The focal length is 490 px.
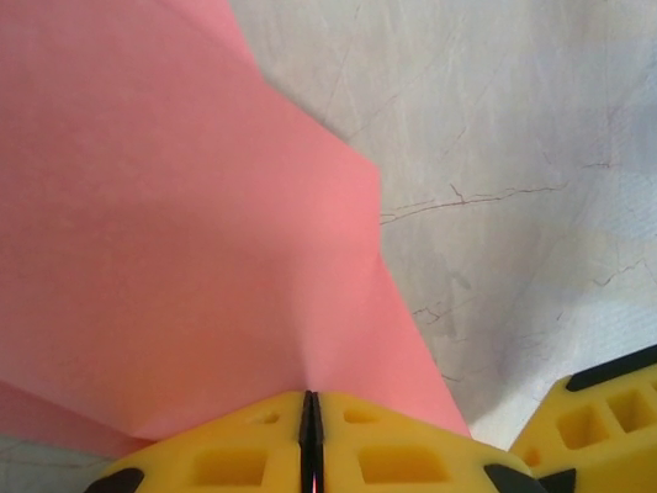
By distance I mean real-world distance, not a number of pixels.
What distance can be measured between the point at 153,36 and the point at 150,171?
18mm

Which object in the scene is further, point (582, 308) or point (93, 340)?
point (582, 308)

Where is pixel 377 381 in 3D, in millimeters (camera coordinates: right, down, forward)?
(11, 29, 107)

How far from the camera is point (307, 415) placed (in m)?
0.081

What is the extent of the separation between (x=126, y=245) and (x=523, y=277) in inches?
4.88

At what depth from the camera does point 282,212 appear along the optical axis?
0.265 ft

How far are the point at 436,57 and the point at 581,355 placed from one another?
0.512 ft

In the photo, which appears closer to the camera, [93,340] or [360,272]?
[93,340]

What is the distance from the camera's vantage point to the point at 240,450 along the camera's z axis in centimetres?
7.0

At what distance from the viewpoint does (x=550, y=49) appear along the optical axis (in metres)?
0.135

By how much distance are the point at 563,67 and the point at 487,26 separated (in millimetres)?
44

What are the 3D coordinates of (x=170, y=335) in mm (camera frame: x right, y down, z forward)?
(-24, 13, 72)

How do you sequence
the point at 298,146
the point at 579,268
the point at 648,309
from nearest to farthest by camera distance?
the point at 298,146 → the point at 579,268 → the point at 648,309

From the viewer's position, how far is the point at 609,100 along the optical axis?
17.1 centimetres

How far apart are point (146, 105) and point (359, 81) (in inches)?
1.62

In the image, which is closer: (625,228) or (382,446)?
(382,446)

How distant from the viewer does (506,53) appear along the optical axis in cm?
12.0

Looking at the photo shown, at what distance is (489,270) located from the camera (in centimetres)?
13.6

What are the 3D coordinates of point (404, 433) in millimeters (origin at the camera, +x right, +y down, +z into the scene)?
(11, 28, 73)

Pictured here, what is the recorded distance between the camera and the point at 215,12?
0.066 m

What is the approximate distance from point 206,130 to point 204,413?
0.148 ft

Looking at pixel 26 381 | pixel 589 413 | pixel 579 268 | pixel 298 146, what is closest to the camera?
pixel 26 381

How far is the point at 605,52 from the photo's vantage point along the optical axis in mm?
161
